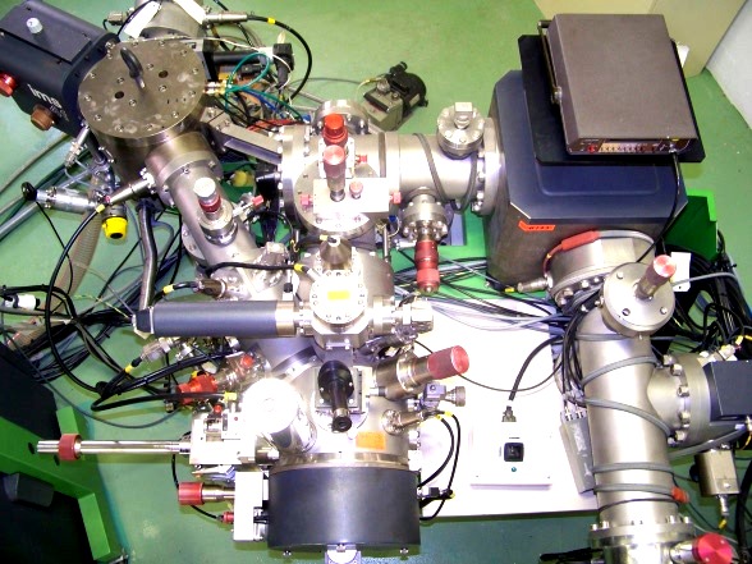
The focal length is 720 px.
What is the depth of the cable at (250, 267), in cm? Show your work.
Opposite edges: (204, 269), (294, 264)
True size: about 20.3 cm
Size in the image = sqrt((294 - 204)^2 + (269 - 264)^2) = 90 px
Depth = focal length * true size / size in the image = 720 * 20.3 / 90 = 162.4 cm
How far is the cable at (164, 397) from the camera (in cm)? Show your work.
Opposite edges: (92, 405), (222, 397)
True size: about 28.4 cm
Size in the image = sqrt((222 - 92)^2 + (405 - 397)^2) = 130 px
Depth = focal length * true size / size in the image = 720 * 28.4 / 130 = 157.3 cm
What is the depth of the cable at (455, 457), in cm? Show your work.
Opposite edges: (448, 412), (432, 521)
True size: about 22.6 cm
Size in the image = sqrt((448 - 432)^2 + (521 - 412)^2) = 110 px
Depth = focal length * true size / size in the image = 720 * 22.6 / 110 = 147.9 cm
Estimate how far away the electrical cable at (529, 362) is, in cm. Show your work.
Opposite edges: (557, 335), (507, 400)
True size: about 20.1 cm
Size in the image = sqrt((557 - 507)^2 + (400 - 335)^2) = 82 px
Depth = focal length * true size / size in the image = 720 * 20.1 / 82 = 176.5 cm
